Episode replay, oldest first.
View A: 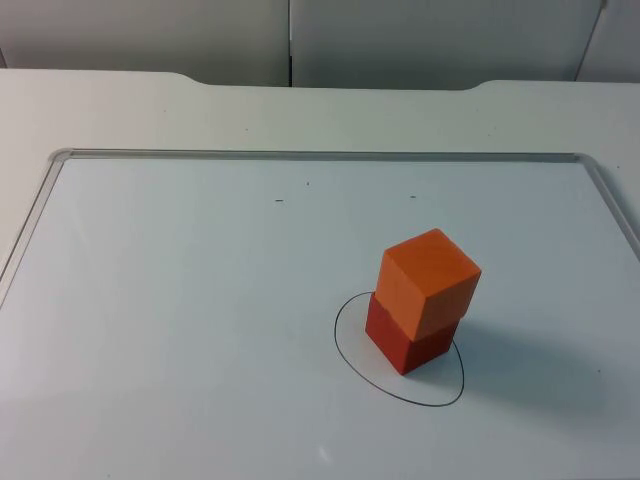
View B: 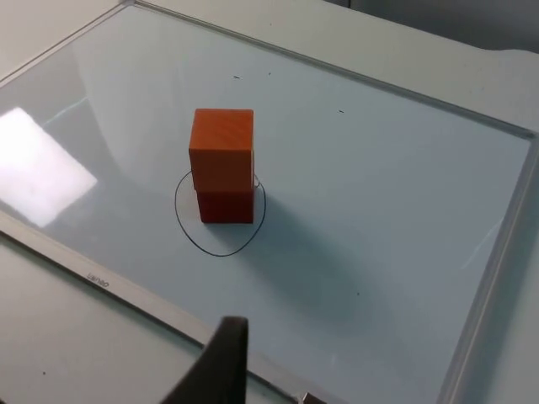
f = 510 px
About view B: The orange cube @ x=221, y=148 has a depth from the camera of 15.6 inches.
